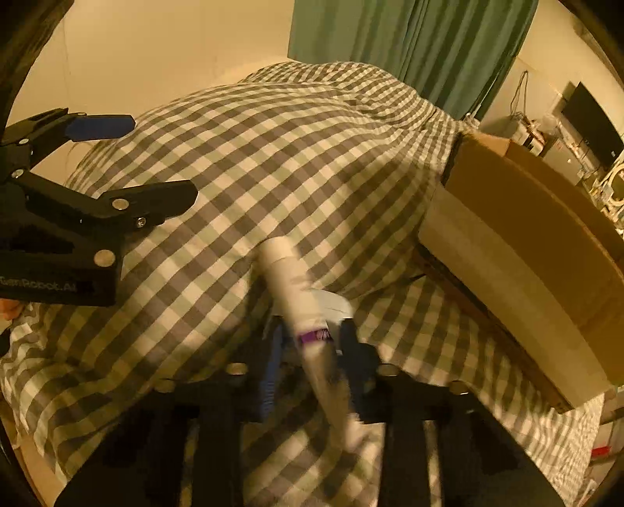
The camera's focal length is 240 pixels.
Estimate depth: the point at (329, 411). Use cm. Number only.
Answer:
8.9
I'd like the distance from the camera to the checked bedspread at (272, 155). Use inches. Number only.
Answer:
5.9
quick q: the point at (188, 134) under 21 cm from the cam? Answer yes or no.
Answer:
yes
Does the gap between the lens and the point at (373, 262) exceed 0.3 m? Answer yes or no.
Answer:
no
